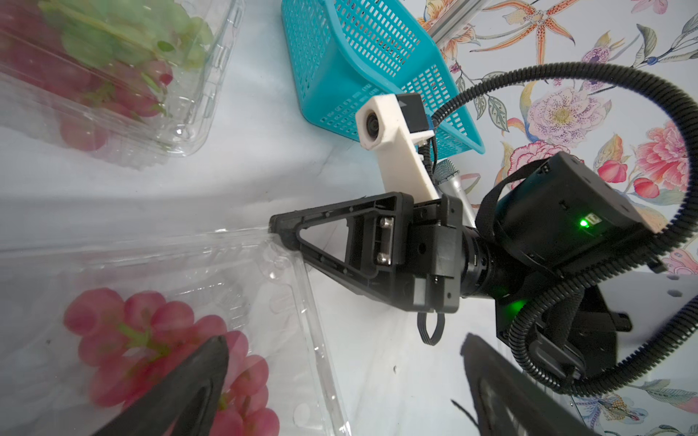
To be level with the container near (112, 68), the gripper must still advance 0.081 metres.
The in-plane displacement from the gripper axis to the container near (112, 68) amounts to 0.120 metres to the left and 0.093 metres up.
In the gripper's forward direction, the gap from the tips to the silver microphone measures 0.378 metres.
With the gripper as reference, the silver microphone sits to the right.
